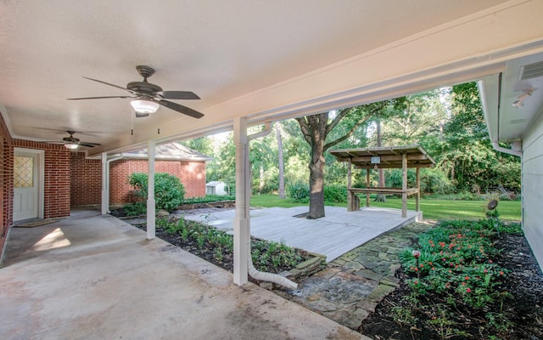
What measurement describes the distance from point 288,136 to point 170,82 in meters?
20.2

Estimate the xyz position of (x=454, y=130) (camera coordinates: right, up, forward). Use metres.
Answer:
(10.69, 2.31, 14.83)

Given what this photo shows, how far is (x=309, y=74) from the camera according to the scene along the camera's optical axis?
2771 millimetres

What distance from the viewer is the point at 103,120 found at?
5301mm

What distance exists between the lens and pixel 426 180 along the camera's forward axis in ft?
52.7

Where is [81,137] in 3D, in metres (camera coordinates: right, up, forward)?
(-5.85, 1.01, 7.83)

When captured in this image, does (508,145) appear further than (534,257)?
Yes

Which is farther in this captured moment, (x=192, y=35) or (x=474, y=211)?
(x=474, y=211)

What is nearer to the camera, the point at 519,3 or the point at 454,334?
the point at 519,3

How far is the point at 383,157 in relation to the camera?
9070 millimetres

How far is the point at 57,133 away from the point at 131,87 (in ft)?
20.7

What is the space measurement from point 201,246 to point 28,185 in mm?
7205

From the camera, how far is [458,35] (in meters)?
1.82

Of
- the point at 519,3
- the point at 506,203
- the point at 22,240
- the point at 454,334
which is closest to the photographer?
the point at 519,3

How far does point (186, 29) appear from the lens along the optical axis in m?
1.95

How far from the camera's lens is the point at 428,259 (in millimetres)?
4133

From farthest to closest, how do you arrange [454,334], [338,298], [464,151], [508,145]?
1. [464,151]
2. [508,145]
3. [338,298]
4. [454,334]

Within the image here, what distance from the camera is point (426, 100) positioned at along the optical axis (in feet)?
46.8

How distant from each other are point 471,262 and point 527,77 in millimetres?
3325

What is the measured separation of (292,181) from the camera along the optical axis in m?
20.0

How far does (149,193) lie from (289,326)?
16.2 ft

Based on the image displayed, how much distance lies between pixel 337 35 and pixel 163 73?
6.23 feet

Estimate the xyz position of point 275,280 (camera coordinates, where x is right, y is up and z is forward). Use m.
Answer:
(0.05, -1.54, 3.53)
